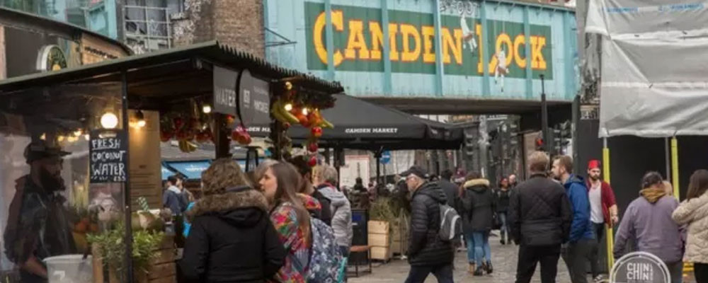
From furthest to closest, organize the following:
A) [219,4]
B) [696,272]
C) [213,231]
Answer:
1. [219,4]
2. [696,272]
3. [213,231]

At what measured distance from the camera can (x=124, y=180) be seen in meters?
7.11

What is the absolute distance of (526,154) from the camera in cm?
4684

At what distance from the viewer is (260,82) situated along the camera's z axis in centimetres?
866

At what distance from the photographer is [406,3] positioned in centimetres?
2672

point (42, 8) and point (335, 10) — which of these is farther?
point (335, 10)

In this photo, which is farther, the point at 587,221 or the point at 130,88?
the point at 587,221

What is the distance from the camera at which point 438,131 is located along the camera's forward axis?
17328mm

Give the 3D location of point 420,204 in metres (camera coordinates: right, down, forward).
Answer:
(0.65, 0.61, 10.23)

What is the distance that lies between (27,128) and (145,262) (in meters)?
1.35

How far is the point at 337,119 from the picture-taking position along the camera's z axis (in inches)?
629

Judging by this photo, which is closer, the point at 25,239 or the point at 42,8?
the point at 25,239

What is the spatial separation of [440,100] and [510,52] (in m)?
2.58

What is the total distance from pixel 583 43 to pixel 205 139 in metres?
8.62

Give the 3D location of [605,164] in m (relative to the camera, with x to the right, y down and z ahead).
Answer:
(3.46, 0.32, 14.60)

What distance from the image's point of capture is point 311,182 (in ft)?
32.8

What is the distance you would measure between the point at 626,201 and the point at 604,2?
2.87m

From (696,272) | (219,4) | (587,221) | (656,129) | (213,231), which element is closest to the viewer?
(213,231)

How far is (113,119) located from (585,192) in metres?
6.11

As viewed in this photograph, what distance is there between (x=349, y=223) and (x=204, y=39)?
50.4 feet

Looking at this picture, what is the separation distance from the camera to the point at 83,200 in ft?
24.3

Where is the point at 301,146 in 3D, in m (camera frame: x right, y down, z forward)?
(-0.84, 0.09, 17.06)

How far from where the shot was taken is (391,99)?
27.0 m
